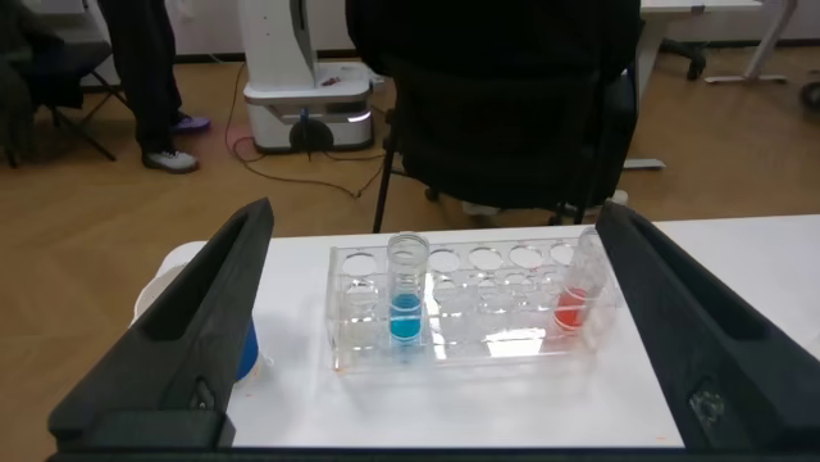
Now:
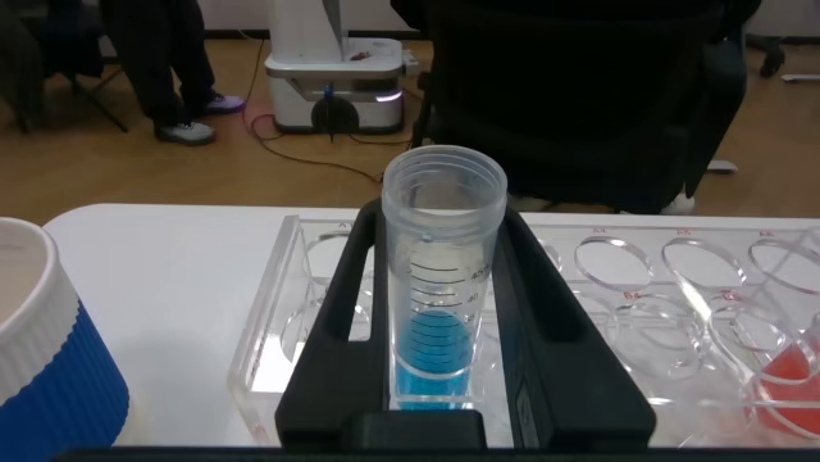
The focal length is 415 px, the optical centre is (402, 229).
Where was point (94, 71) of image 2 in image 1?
[75, 103]
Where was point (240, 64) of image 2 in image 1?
[216, 90]
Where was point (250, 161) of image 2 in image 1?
[236, 182]
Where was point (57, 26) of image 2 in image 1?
[43, 66]
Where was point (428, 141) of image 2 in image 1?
[397, 164]
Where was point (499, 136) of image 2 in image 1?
[454, 160]
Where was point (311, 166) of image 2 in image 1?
[294, 184]
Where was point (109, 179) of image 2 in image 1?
[105, 207]
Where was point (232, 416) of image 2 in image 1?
[309, 349]
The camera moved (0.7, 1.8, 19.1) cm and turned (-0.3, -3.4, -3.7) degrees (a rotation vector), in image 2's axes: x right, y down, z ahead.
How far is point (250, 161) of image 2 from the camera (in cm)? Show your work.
Match in image 1: (236, 182)
Lens distortion: small
Corrected for the turn = (236, 182) rotated by (0.3, 3.4, 3.7) degrees = (267, 171)
Disparity in x = 267 - 250 = 17 px
Pixels from centre = 267 - 402 = -135 px
Depth = (focal length * move right - pixels from centre * move ahead) / disparity = (415 * 0.7 - (-135) * 19.1) / 17 = (290.5 - (-2578.5)) / 17 = 2869 / 17 = 168.8 cm
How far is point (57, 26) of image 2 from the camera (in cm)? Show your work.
Match in image 1: (43, 66)
Lens distortion: small
Corrected for the turn = (43, 66) rotated by (0.3, 3.4, 3.7) degrees = (94, 50)
Disparity in x = 94 - 57 = 37 px
Pixels from centre = 94 - 402 = -308 px
Depth = (focal length * move right - pixels from centre * move ahead) / disparity = (415 * 0.7 - (-308) * 19.1) / 37 = (290.5 - (-5882.8)) / 37 = 6173.3 / 37 = 166.8 cm
